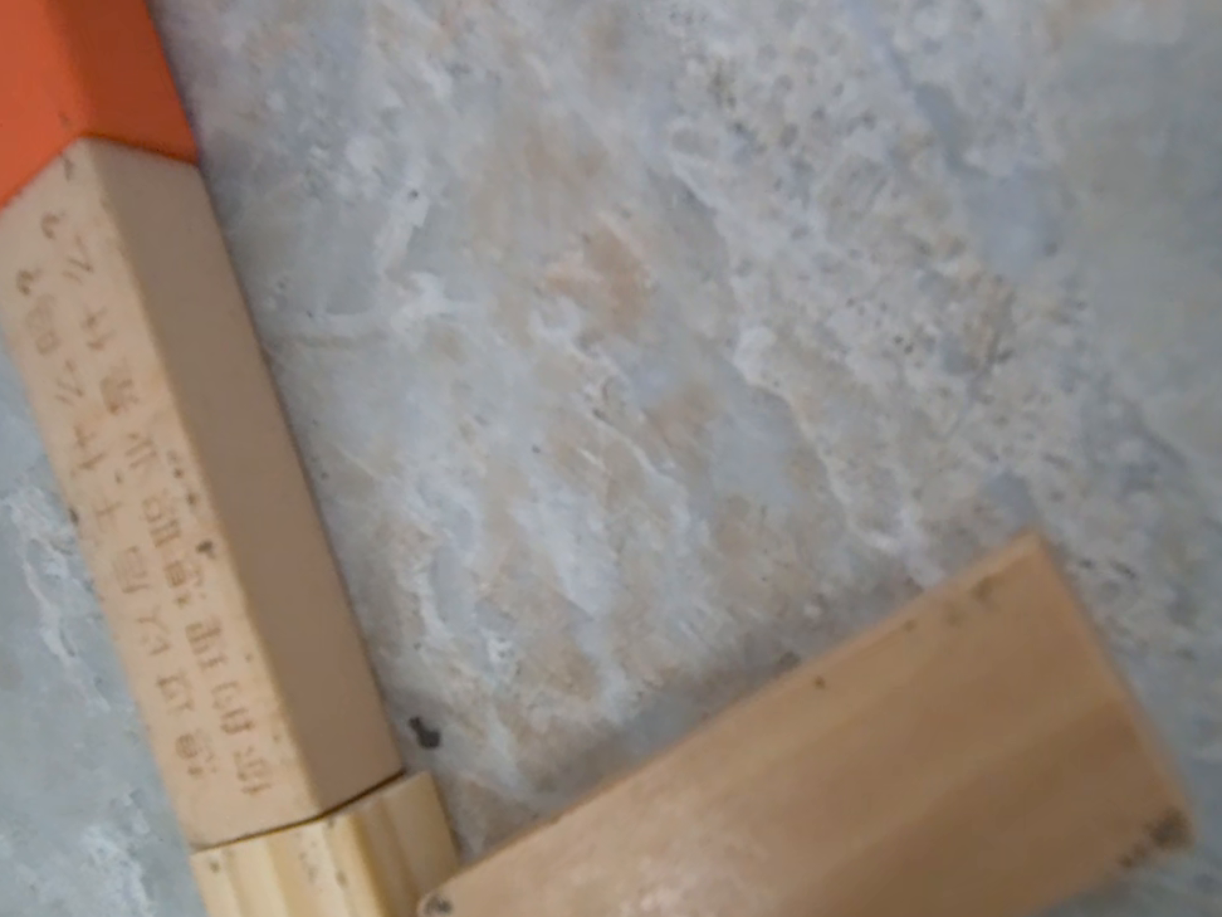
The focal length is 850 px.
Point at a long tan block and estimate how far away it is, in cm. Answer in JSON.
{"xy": [107, 255], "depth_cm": 9.4}
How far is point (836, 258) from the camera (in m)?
0.08
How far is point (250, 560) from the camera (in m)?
0.10
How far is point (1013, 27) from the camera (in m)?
0.07
